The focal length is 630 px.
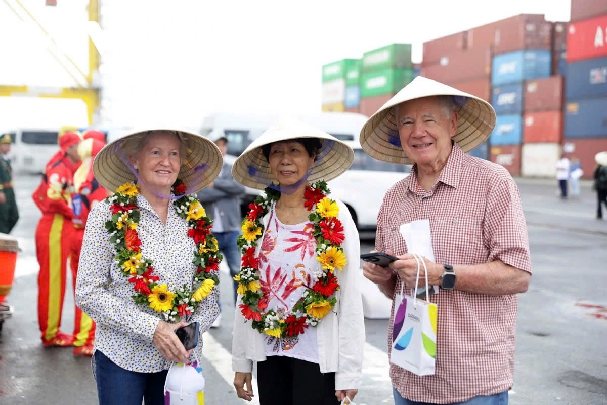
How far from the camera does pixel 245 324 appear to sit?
301 cm

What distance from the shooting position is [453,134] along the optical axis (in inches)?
107

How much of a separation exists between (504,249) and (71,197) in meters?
4.57

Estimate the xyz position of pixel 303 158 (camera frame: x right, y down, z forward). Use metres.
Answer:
(0.00, -0.22, 3.07)

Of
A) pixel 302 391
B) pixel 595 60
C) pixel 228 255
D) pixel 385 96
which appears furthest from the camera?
pixel 385 96

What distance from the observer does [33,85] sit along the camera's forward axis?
29.7 ft

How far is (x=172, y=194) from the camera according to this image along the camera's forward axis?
9.97 feet

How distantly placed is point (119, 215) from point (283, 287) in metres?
0.81

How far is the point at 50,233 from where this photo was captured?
19.6 feet

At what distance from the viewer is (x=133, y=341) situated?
8.83 ft

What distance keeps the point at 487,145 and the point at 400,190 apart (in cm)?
5016

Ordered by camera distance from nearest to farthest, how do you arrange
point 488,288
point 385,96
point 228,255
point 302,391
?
point 488,288, point 302,391, point 228,255, point 385,96

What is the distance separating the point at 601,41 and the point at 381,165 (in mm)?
30752

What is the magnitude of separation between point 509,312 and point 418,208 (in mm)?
538

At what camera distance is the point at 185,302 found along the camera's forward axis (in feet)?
9.02

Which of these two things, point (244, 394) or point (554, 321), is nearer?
point (244, 394)

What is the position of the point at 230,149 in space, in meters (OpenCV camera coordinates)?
(-2.26, -1.66, 19.55)

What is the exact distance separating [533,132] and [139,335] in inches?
1828

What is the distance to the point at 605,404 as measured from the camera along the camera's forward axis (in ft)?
16.0

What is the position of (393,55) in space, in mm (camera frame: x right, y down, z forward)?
(8341, -13527, 57969)

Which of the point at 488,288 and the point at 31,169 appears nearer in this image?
the point at 488,288

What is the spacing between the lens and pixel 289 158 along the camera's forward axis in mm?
3039

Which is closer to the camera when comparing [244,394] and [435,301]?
[435,301]
